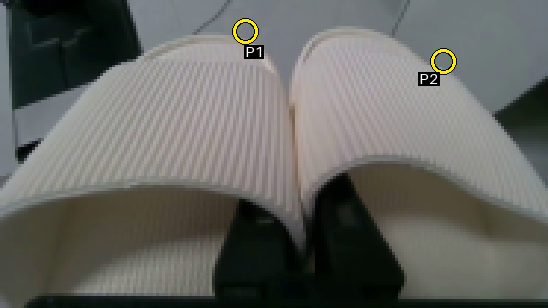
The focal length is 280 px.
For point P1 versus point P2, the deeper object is point P1.
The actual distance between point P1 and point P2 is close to 61 cm.
